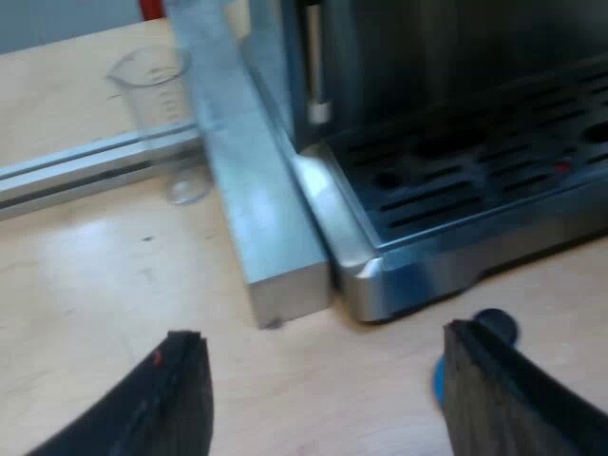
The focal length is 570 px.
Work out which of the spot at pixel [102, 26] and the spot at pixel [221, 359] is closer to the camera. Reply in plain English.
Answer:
From the camera's viewpoint, the closer of the spot at pixel [102, 26] and the spot at pixel [221, 359] is the spot at pixel [221, 359].
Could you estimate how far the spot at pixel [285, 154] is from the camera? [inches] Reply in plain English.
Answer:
The image puts the spot at pixel [285, 154] at a depth of 16.6 inches.
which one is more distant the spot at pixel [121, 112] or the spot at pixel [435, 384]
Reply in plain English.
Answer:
Between the spot at pixel [121, 112] and the spot at pixel [435, 384], the more distant from the lens is the spot at pixel [121, 112].
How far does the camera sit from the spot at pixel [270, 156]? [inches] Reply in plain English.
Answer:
The spot at pixel [270, 156] sits 16.6 inches from the camera.
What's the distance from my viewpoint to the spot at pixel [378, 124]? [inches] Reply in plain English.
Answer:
The spot at pixel [378, 124] lies at roughly 16.8 inches from the camera.
